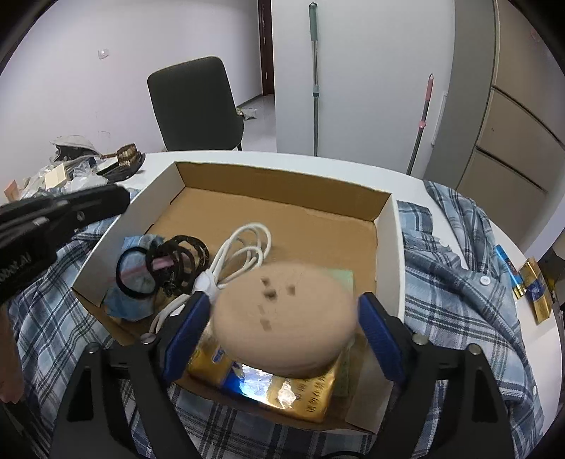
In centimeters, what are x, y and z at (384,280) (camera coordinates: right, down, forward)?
(7.7, 3.3, 14.7)

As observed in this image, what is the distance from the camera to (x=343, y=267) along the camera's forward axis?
0.573 ft

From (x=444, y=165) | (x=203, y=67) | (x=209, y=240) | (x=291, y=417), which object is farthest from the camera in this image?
(x=444, y=165)

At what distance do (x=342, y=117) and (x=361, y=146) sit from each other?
206mm

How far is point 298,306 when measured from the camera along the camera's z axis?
10.5 cm

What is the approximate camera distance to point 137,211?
0.619 feet

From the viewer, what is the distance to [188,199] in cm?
23.6

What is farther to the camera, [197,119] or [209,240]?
[197,119]

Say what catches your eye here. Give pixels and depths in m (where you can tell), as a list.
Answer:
- gold foil packet (283, 392): 0.096 m
- cardboard box (283, 191): 0.213 m
- crumpled blue cloth (124, 300): 0.129 m
- coiled white cable (244, 254)

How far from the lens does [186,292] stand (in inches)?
6.15

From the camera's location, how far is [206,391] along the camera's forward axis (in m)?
0.096

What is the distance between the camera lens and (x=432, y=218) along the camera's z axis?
0.719 feet

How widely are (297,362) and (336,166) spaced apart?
10.75 inches

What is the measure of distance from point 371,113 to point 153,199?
3.859 ft

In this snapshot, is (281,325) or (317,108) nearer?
(281,325)

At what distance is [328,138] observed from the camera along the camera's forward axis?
3.882 feet

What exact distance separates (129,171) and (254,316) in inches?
14.94

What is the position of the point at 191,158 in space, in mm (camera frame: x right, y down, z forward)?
(-153, -132, 330)
